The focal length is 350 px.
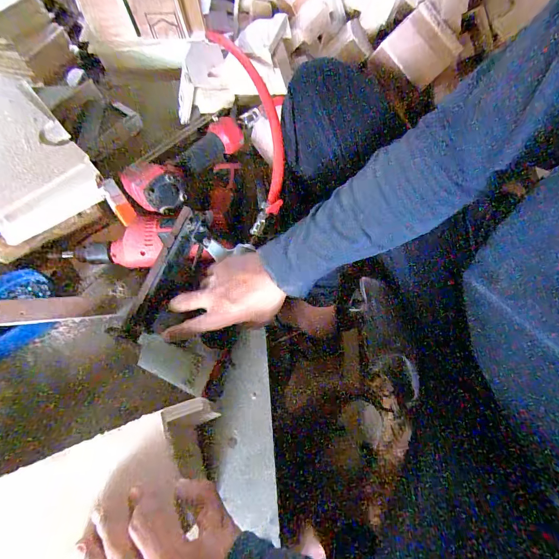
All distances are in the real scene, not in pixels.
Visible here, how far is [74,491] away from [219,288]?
0.683 ft

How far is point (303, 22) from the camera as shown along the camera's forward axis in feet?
1.989

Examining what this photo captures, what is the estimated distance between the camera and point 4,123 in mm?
520

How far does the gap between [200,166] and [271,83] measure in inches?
7.74

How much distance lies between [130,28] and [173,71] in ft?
0.353

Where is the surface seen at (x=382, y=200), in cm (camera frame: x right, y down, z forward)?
(10.9, -8.4, 34.7)

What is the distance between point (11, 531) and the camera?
31.8 cm

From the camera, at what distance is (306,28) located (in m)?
0.612

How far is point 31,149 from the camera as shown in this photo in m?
0.515

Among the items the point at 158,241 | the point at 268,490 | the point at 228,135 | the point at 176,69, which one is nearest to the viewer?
the point at 268,490

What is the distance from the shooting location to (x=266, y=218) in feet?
1.478

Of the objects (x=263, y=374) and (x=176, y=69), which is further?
(x=176, y=69)

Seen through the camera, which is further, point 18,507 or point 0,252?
point 0,252

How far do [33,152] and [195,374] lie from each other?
1.286ft

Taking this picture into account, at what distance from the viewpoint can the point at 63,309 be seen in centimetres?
46.2

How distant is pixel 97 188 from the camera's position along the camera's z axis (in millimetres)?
499

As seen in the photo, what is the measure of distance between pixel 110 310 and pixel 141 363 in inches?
3.58

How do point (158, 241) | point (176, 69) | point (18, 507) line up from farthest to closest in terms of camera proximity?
1. point (176, 69)
2. point (158, 241)
3. point (18, 507)

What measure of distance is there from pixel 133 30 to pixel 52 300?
1.904 ft

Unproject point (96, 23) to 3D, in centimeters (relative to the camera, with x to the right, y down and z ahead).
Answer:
(-35.6, -50.7, 67.8)

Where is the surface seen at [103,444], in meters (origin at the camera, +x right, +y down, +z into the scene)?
(-0.151, 0.142, 0.334)

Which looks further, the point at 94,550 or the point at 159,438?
the point at 159,438

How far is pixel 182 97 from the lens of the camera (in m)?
0.603
